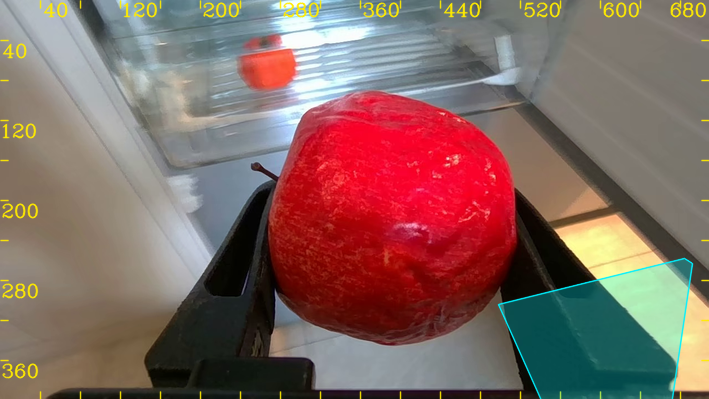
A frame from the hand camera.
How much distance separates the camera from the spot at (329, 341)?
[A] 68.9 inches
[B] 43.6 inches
B
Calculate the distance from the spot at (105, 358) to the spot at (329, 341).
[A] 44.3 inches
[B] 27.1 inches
B
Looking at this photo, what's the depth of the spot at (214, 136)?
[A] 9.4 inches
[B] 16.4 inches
B
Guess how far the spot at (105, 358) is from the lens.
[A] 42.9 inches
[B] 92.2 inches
A
